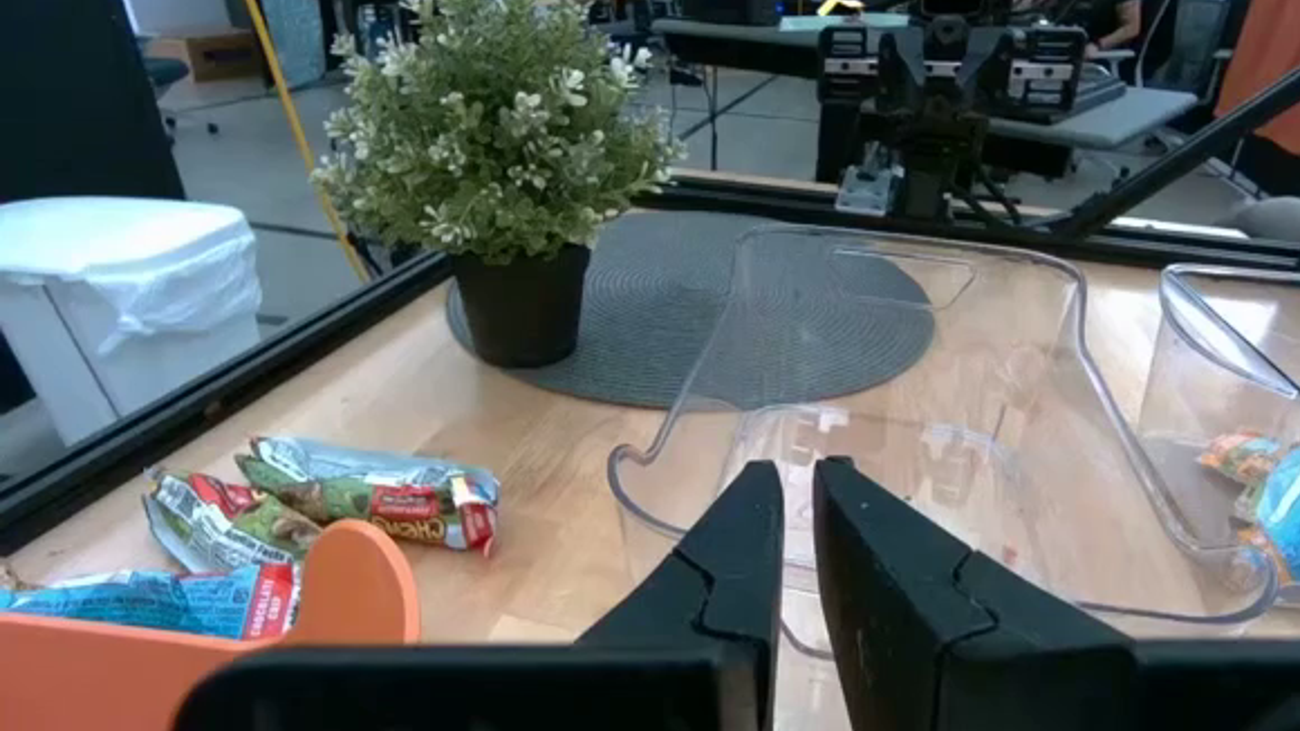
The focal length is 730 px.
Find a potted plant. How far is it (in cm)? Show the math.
Location: (500, 153)
Endpoints: (406, 244), (607, 46)
Span in the image = √((607 − 406)² + (244 − 46)²) = 282 px
Physical span ≈ 14.6 cm
Distance = focal length × physical span / span in the image = 730 × 14.6 / 282 = 37.8 cm
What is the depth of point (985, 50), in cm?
48.6
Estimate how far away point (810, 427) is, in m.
0.42
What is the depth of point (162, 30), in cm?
493.8
